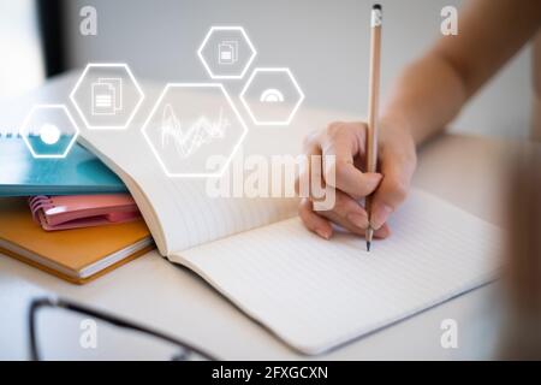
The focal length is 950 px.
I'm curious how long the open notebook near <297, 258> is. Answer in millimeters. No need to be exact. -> 270 millimetres
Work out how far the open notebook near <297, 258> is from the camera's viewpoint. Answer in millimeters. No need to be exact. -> 598 millimetres
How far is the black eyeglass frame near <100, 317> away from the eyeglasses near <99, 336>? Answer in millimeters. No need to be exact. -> 14 millimetres
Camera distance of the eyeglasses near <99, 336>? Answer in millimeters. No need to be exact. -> 532 millimetres
